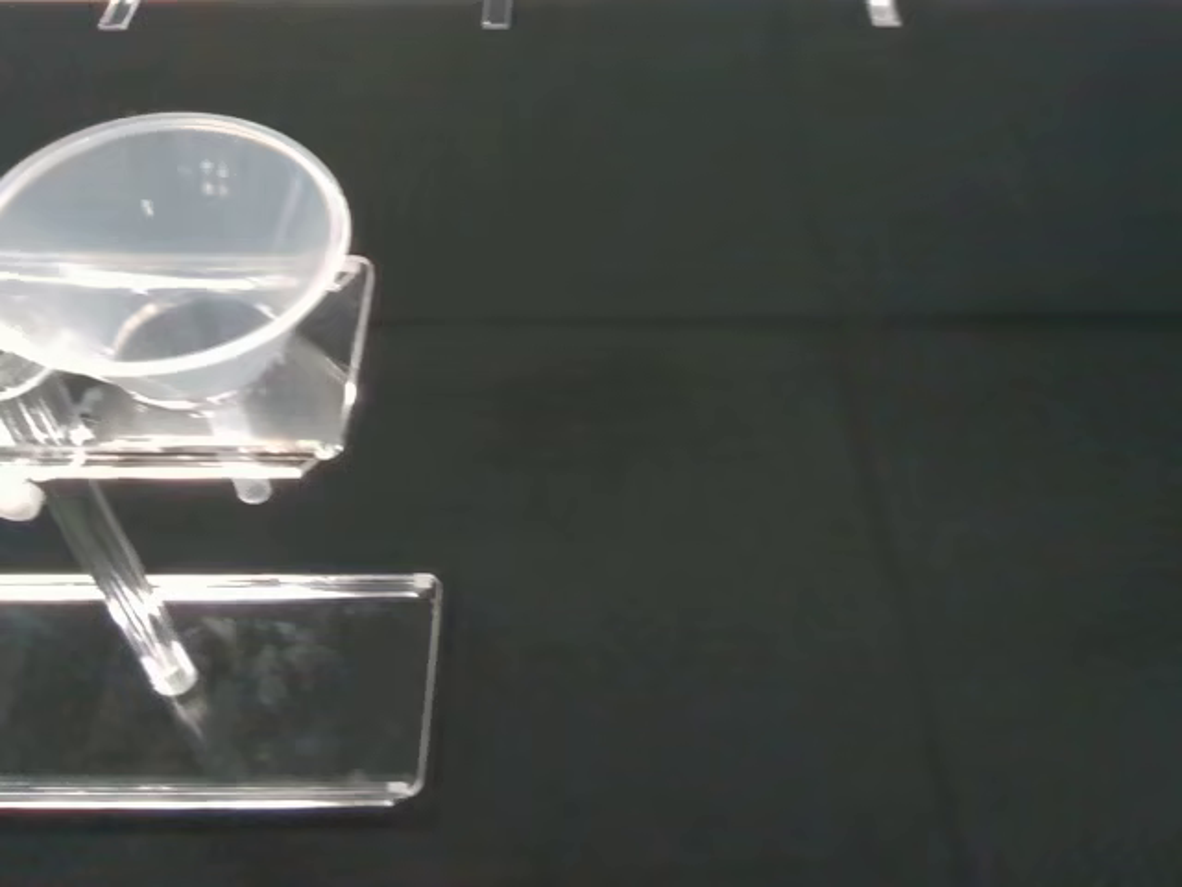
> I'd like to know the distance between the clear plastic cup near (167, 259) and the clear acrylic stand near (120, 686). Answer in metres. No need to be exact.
0.21
